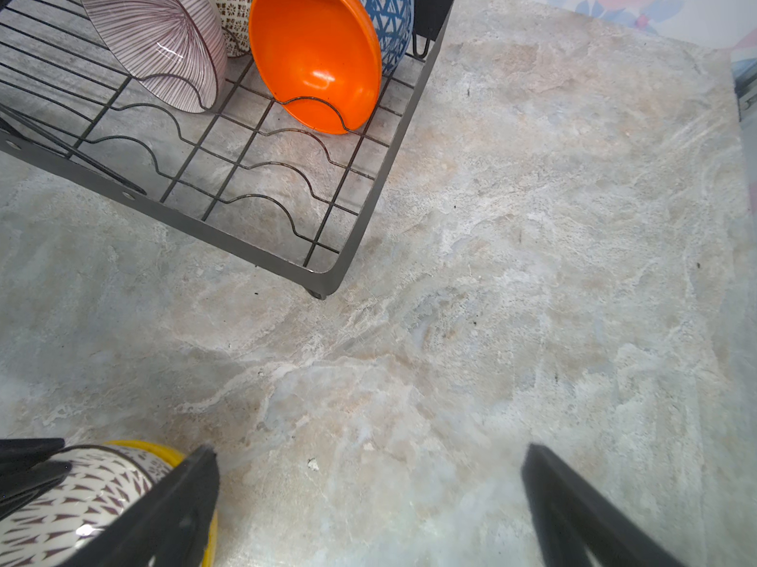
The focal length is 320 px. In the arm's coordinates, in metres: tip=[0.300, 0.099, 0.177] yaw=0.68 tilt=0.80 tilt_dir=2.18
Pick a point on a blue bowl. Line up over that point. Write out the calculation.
Blue bowl: pixel (385, 10)
Spot straight below the gripper: (352, 421)
Error right in the picture ≈ 0.018 m
Error up in the picture ≈ 0.284 m
Picture right, in the arm's axes = (cos(yaw), sin(yaw)) = (cos(0.68), sin(0.68)) = (0.778, 0.629)
Picture up, in the arm's axes = (-sin(yaw), cos(yaw)) = (-0.629, 0.778)
Move = error right × picture right + error up × picture up = 0.018 × (0.778, 0.629) + 0.284 × (-0.629, 0.778) = (-0.165, 0.232) m
New position = tip + move = (0.300, 0.099) + (-0.165, 0.232) = (0.135, 0.331) m
Length of the move = √((-0.165)² + 0.232²) = 0.285 m
Lined up to begin with (within 0.02 m)? 0.285 ≥ 0.02, so no
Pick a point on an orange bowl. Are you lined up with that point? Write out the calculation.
Orange bowl: pixel (315, 44)
Spot straight below the gripper: (352, 421)
Error right in the picture ≈ -0.037 m
Error up in the picture ≈ 0.276 m
Picture right, in the arm's axes = (cos(yaw), sin(yaw)) = (cos(0.68), sin(0.68)) = (0.778, 0.629)
Picture up, in the arm's axes = (-sin(yaw), cos(yaw)) = (-0.629, 0.778)
Move = error right × picture right + error up × picture up = -0.037 × (0.778, 0.629) + 0.276 × (-0.629, 0.778) = (-0.202, 0.191) m
New position = tip + move = (0.300, 0.099) + (-0.202, 0.191) = (0.098, 0.290) m
Length of the move = √((-0.202)² + 0.191²) = 0.278 m
Lined up (within 0.02 m)? 0.278 ≥ 0.02, so no
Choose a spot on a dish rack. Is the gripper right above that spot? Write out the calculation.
Dish rack: pixel (269, 189)
Spot straight below the gripper: (352, 421)
Error right in the picture ≈ -0.079 m
Error up in the picture ≈ 0.184 m
Picture right, in the arm's axes = (cos(yaw), sin(yaw)) = (cos(0.68), sin(0.68)) = (0.778, 0.629)
Picture up, in the arm's axes = (-sin(yaw), cos(yaw)) = (-0.629, 0.778)
Move = error right × picture right + error up × picture up = -0.079 × (0.778, 0.629) + 0.184 × (-0.629, 0.778) = (-0.177, 0.093) m
New position = tip + move = (0.300, 0.099) + (-0.177, 0.093) = (0.123, 0.192) m
Length of the move = √((-0.177)² + 0.093²) = 0.200 m
Lined up (within 0.02 m)? 0.200 ≥ 0.02, so no
